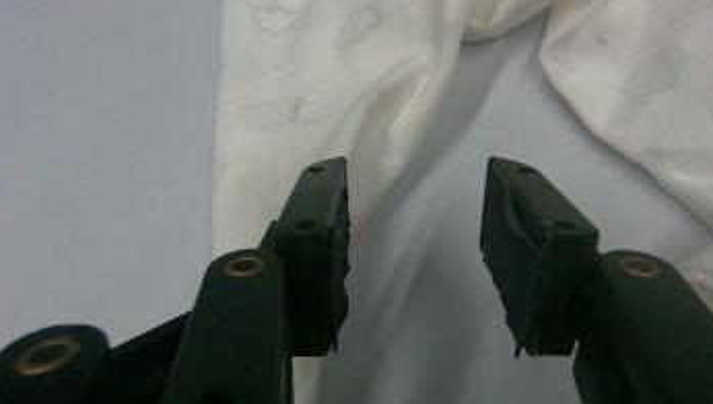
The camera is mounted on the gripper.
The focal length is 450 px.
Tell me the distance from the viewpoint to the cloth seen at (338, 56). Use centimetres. approx. 15.8cm
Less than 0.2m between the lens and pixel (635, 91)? yes
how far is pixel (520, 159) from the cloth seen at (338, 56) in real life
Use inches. approx. 2.8in
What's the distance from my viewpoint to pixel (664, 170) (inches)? approx. 4.5in
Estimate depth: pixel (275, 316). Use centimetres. approx. 6.4cm
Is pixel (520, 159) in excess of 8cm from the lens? yes
